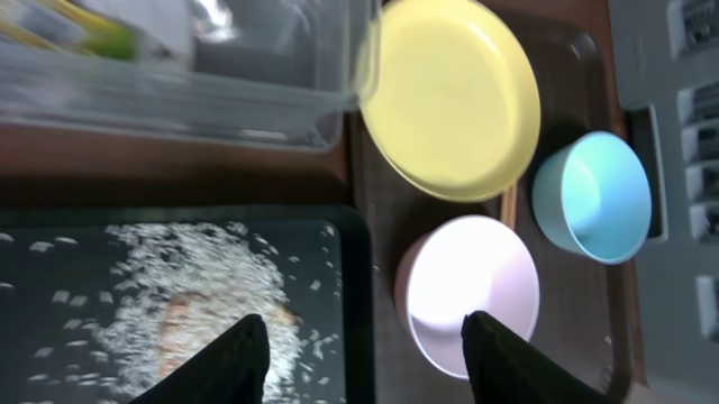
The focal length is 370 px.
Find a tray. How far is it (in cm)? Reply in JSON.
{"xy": [580, 337], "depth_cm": 36.8}
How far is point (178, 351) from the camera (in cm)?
23.6
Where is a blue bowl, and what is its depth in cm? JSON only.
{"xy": [590, 189], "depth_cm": 38.2}
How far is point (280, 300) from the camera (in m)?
0.267
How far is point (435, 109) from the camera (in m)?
0.326
